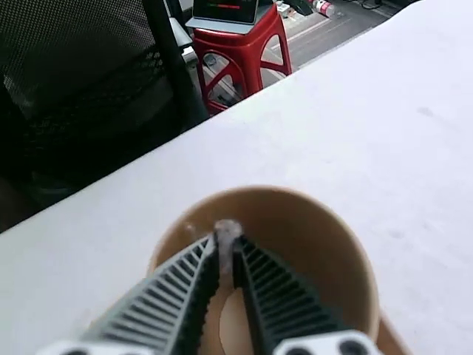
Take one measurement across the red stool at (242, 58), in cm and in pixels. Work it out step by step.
True size ≈ 35.7 cm
Opposite edges: (198, 73), (287, 45)
Size in pixels = sqrt((287 - 198)^2 + (73 - 45)^2) = 93 px
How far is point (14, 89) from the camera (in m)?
0.55
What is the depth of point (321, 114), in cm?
39.3
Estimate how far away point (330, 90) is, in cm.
41.3
